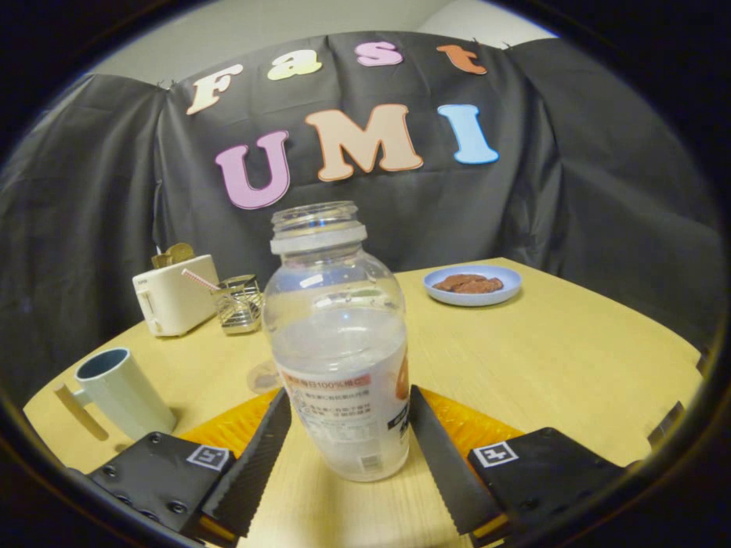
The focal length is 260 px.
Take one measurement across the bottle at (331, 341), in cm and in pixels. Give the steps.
Physical size: about 5.4 cm
Edges: (270, 345), (405, 338)
Size in the image = sqrt((405 - 270)^2 + (345 - 338)^2) = 135 px
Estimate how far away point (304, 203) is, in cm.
78.4
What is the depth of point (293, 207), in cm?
79.4
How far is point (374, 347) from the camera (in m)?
0.092
